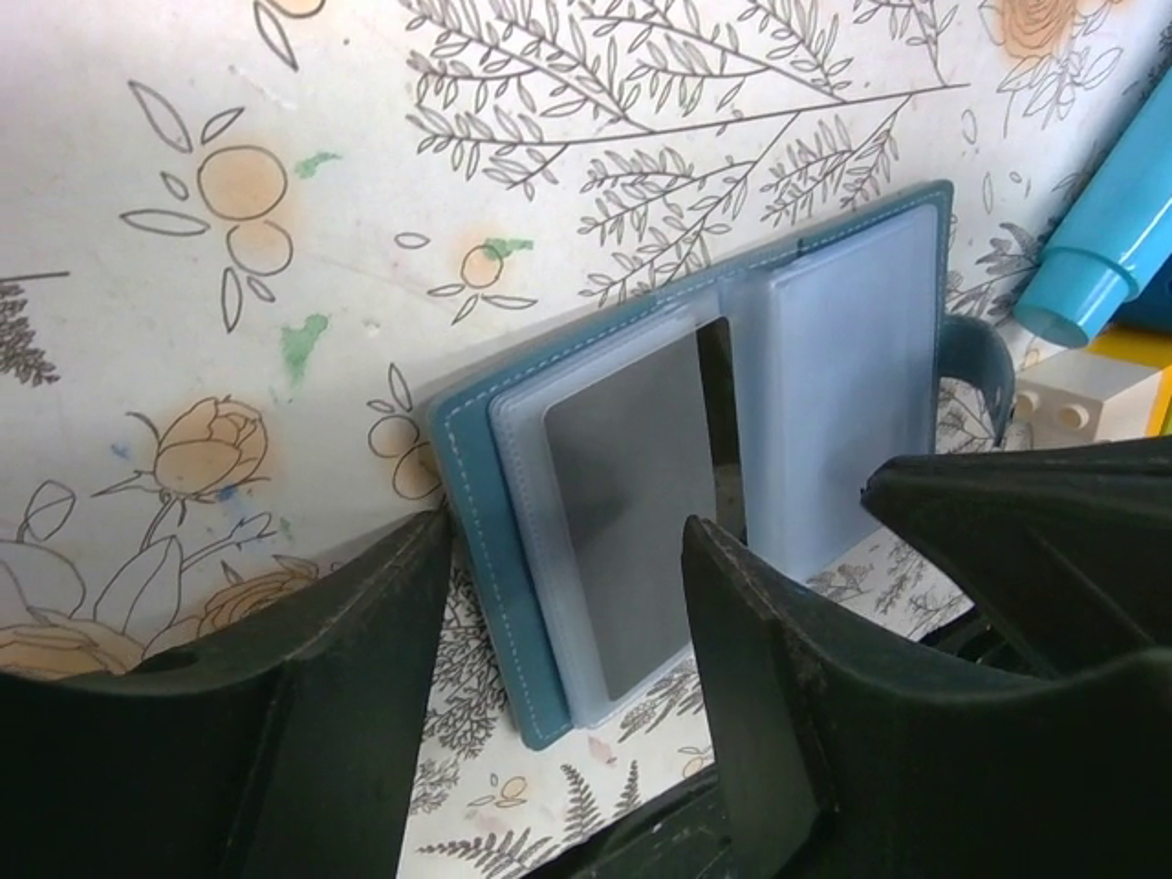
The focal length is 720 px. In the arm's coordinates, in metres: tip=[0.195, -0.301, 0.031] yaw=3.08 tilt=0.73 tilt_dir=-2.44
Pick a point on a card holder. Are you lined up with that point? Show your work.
Card holder: pixel (579, 453)
Spot straight below the gripper: (551, 523)
Offset right in the image ≈ 0.007 m
Offset up in the image ≈ 0.014 m
Image right, in the arm's axes = (cos(yaw), sin(yaw)) = (cos(3.08), sin(3.08)) = (-0.998, 0.062)
Image up, in the arm's axes = (-sin(yaw), cos(yaw)) = (-0.062, -0.998)
Move = offset right × image right + offset up × image up = 0.007 × (-0.998, 0.062) + 0.014 × (-0.062, -0.998) = (-0.008, -0.014) m
New position = tip + move = (0.195, -0.301) + (-0.008, -0.014) = (0.187, -0.315) m
Distance to move = √((-0.008)² + (-0.014)²) = 0.016 m
Lined up (within 0.02 m)? 0.016 < 0.02, so yes
